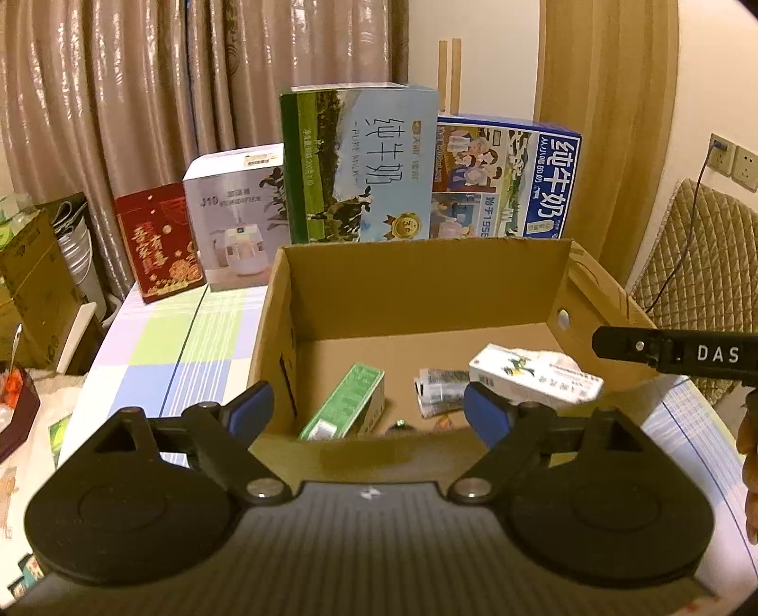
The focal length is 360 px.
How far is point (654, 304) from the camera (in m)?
0.672
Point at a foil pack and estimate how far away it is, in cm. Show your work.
Pixel: (438, 386)
Edges: (441, 369), (441, 415)
Apparent size = 415 - 369 = 46 px
Physical size ≈ 4.7 cm
Depth = focal length · physical size / apparent size = 360 · 4.7 / 46 = 36.8 cm
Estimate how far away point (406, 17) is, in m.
1.030
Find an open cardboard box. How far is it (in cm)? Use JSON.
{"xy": [422, 289], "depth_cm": 38.8}
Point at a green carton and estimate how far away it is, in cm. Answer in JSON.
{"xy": [346, 403], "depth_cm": 28.5}
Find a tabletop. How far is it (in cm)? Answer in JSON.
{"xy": [190, 332], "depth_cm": 43.0}
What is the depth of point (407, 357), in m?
0.404
